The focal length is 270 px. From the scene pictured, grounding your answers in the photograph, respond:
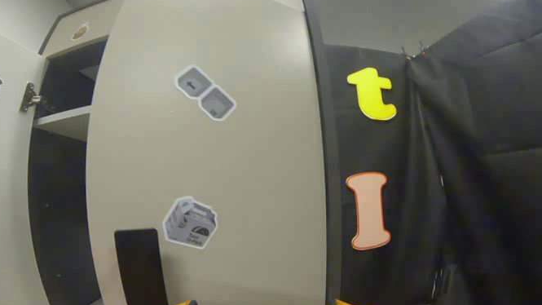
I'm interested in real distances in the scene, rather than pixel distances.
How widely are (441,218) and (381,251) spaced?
283 mm

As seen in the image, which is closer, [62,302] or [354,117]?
[62,302]

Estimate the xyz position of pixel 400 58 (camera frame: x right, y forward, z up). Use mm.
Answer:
(619, 1074, 545)

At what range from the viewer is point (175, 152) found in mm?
272

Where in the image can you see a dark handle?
(141, 272)

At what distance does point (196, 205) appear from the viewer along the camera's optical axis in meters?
0.263

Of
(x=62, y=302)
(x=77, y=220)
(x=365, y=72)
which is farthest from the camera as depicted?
(x=365, y=72)

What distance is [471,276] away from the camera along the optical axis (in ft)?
2.012

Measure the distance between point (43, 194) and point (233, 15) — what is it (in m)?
0.477

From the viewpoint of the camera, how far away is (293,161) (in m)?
0.291

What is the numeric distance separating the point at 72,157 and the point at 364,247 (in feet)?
3.101

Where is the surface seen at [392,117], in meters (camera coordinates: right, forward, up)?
(0.494, 0.978, 0.181)

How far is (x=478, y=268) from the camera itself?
0.592 meters

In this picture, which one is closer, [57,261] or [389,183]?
[57,261]

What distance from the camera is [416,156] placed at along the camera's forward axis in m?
0.933

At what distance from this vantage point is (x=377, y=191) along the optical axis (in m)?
0.889

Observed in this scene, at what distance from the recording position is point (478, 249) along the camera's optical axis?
2.018 feet

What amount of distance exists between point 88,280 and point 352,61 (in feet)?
4.137
